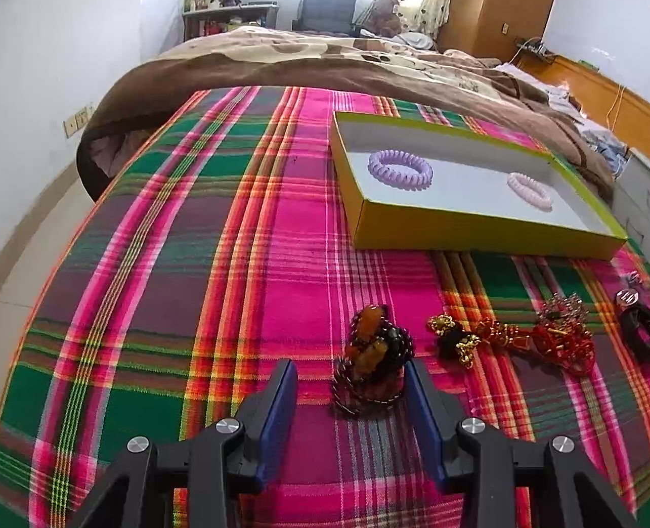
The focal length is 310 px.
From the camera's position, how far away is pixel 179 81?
1.964 ft

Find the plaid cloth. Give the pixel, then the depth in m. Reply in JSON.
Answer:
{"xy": [265, 256], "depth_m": 0.170}

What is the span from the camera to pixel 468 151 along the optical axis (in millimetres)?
288

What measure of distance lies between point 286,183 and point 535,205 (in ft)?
0.77

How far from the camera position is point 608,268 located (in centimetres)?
20.7

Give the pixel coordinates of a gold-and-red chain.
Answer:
(513, 338)

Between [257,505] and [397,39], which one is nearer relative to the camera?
[257,505]

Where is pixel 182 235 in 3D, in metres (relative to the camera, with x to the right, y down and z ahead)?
(-0.087, -0.018, 0.175)

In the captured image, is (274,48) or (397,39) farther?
(397,39)

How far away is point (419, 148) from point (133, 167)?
0.27 m

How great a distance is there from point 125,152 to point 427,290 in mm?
892

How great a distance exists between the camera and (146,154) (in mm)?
239

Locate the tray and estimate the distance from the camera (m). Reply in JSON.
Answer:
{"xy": [482, 230], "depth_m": 0.174}

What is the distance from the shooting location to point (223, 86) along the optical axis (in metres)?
0.62

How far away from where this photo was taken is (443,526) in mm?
81

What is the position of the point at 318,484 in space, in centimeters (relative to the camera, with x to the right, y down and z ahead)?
(-0.4, 8.1, 9.4)

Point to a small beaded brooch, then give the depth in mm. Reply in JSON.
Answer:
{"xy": [564, 308], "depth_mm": 153}

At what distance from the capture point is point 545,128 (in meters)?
0.75

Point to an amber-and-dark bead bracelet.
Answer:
(374, 364)

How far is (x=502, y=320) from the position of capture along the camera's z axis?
0.16 metres

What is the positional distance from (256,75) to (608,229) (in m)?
0.75

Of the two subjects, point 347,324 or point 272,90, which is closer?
point 347,324
